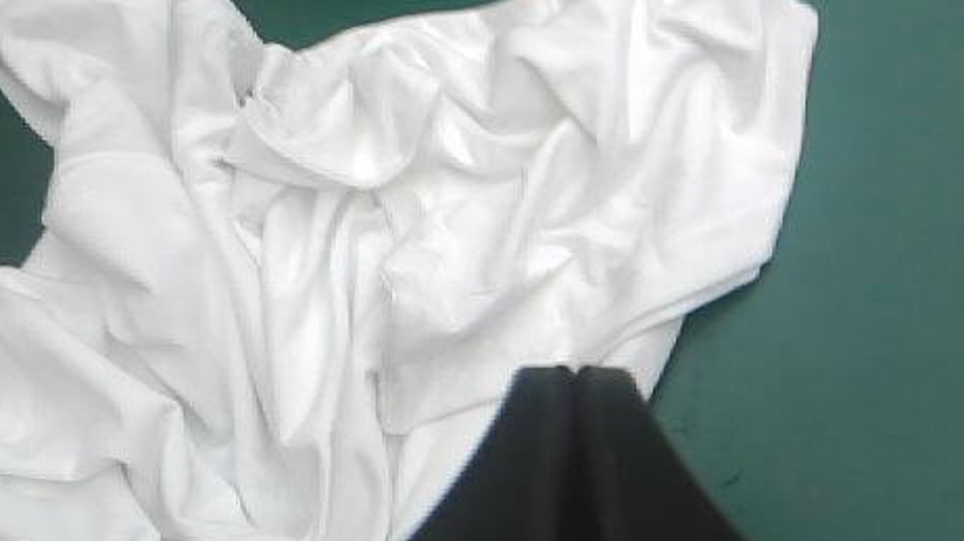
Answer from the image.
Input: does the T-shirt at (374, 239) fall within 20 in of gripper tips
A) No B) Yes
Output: B) Yes
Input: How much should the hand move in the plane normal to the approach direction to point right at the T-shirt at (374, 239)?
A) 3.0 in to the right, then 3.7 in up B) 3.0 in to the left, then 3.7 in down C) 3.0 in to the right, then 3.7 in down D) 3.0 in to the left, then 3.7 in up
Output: B) 3.0 in to the left, then 3.7 in down
